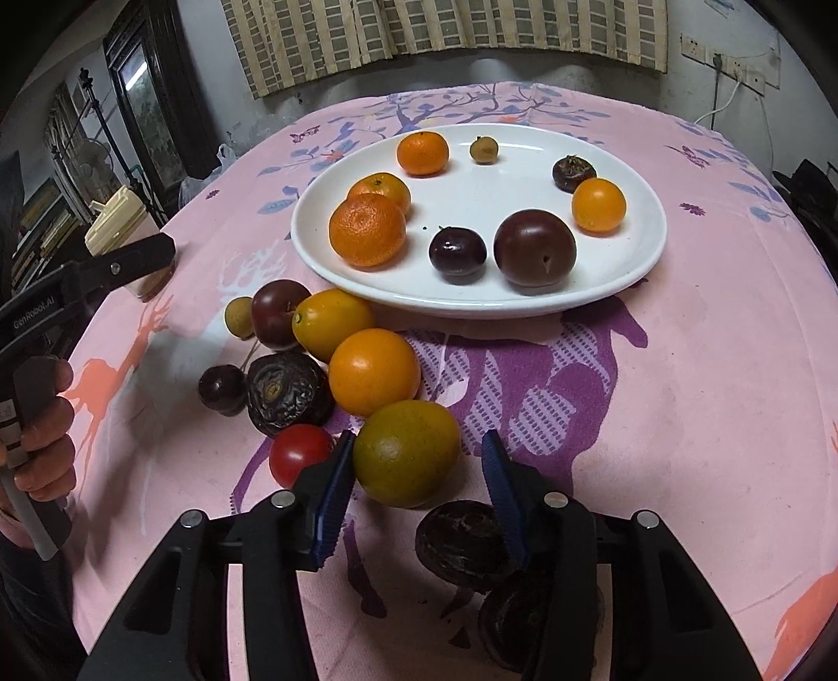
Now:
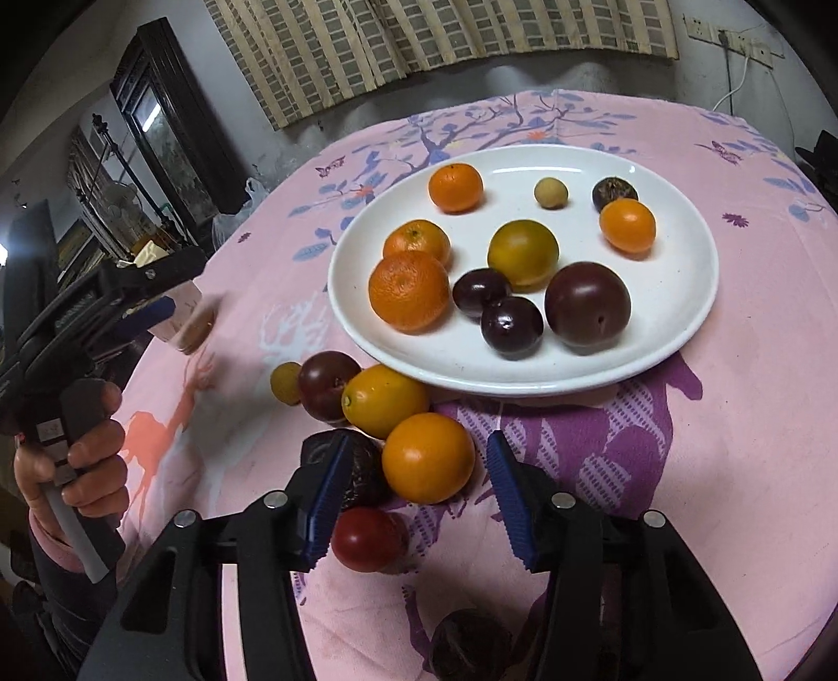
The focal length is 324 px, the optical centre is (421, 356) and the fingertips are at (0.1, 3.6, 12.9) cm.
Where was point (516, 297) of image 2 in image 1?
[463, 229]
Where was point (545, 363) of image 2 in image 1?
[489, 289]
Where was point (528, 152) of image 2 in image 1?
[495, 129]
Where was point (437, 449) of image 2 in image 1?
[383, 358]
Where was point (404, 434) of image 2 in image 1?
[350, 346]
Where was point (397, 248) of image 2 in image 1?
[360, 192]
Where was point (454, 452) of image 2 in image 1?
[400, 361]
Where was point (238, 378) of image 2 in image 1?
[193, 318]
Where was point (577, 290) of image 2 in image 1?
[524, 231]
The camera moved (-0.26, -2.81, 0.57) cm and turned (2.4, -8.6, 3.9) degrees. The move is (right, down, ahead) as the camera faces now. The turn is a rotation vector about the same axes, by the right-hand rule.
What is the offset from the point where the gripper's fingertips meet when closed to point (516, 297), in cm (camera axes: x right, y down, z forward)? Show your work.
Match in image 1: (463, 229)
Lens distortion: too large to triangulate
Depth by eye ~ 14.5 cm
Right of the camera ~ 4.4 cm
Down from the camera ~ -2.8 cm
Offset = (right, down, depth) - fingertips = (4.4, -2.8, 14.5) - (0.1, 3.6, 12.9) = (4.3, -6.4, 1.6) cm
Would closing now pinch that exact spot? no
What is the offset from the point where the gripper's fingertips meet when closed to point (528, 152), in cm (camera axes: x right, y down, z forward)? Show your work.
Match in image 1: (495, 129)
Lens distortion: too large to triangulate
Depth by eye ~ 24.1 cm
Right of the camera ~ 9.8 cm
Down from the camera ~ -18.7 cm
Offset = (right, down, depth) - fingertips = (9.8, -18.7, 24.1) - (0.1, 3.6, 12.9) = (9.7, -22.3, 11.2) cm
Would closing now pinch that exact spot? no
